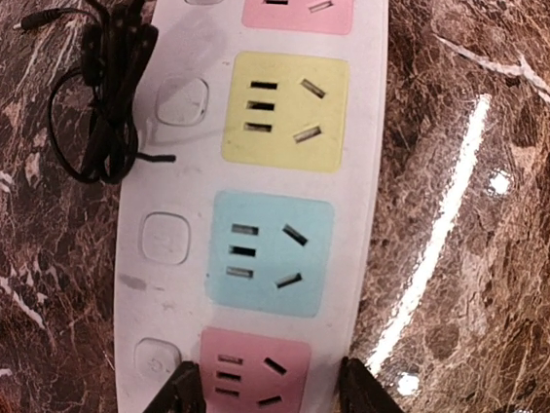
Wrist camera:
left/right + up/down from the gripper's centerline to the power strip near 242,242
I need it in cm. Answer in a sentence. You point straight at the power strip near 242,242 after moving 1.0 cm to the left and 3.9 cm up.
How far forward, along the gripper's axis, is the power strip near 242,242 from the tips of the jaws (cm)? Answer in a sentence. Measured along the approach axis, the fingertips are short of the power strip near 242,242 by 1.7 cm.
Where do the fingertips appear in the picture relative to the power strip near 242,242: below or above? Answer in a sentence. In the picture, the fingertips are below the power strip near 242,242.
